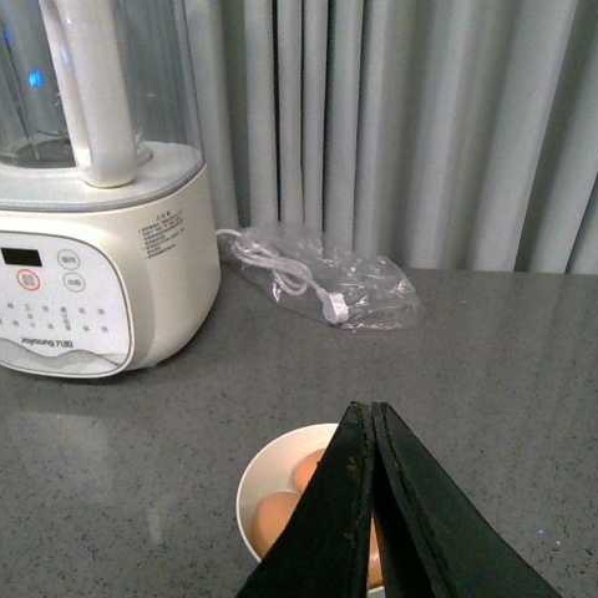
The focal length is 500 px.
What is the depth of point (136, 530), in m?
0.324
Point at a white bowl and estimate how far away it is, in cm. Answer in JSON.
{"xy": [268, 476], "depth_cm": 31.9}
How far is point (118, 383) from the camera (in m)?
0.451
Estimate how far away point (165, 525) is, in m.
0.328
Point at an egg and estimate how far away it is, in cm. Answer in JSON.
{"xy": [273, 513], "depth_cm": 28.7}
